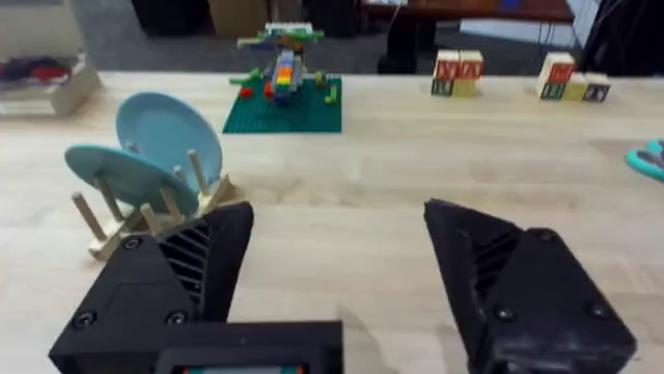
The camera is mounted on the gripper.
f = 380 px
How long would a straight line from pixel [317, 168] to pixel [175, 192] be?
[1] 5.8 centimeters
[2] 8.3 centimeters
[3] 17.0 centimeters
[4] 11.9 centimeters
3
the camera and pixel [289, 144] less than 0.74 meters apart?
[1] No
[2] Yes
2
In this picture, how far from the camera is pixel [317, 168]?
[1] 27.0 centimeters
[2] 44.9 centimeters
2
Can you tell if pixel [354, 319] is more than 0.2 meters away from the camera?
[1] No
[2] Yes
2
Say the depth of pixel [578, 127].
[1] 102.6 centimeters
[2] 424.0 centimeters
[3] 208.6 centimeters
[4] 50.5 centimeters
4
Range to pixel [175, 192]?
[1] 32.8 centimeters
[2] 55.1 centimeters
1
